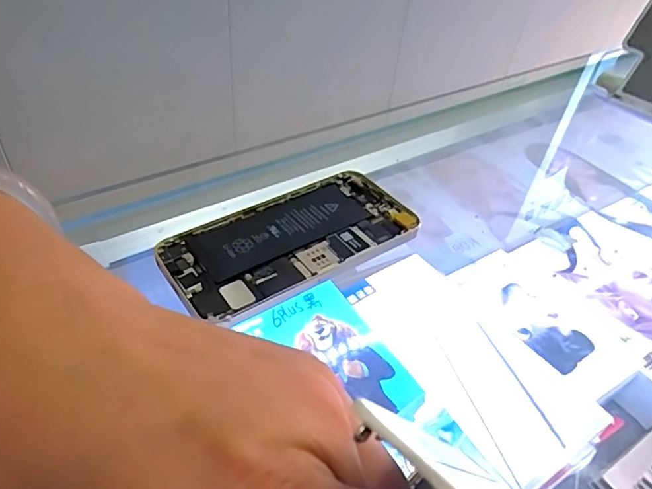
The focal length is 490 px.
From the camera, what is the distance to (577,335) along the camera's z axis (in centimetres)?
48.6

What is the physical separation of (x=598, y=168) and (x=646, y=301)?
0.255 meters

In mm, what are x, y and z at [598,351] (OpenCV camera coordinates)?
(251, 99, 477)

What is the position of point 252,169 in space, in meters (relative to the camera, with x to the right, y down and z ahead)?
(-0.044, -0.045, 0.289)

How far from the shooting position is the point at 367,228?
0.249 m

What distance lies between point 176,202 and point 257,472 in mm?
204

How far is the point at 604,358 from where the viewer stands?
0.471 meters

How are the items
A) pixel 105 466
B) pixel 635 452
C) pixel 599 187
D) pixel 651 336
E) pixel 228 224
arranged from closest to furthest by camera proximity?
pixel 105 466 < pixel 228 224 < pixel 635 452 < pixel 651 336 < pixel 599 187

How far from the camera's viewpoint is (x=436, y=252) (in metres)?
0.536

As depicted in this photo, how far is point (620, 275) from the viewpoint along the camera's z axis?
571 millimetres

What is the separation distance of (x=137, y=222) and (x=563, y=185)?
60.7 centimetres

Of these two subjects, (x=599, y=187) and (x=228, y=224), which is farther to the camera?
(x=599, y=187)

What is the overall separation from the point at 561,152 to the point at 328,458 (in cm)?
74.7

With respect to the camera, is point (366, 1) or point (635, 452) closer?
point (635, 452)

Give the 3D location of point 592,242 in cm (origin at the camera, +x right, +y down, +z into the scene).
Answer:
(31.4, -0.3, 61.1)

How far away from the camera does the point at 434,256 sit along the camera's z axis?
0.532m

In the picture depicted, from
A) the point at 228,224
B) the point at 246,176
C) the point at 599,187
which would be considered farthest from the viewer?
the point at 599,187

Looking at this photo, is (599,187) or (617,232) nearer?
(617,232)

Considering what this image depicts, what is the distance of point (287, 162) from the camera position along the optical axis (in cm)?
29.9

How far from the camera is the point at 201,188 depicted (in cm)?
27.1

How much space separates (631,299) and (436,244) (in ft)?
0.683

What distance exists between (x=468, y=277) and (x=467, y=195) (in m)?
0.163

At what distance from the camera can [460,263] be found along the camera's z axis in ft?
1.769
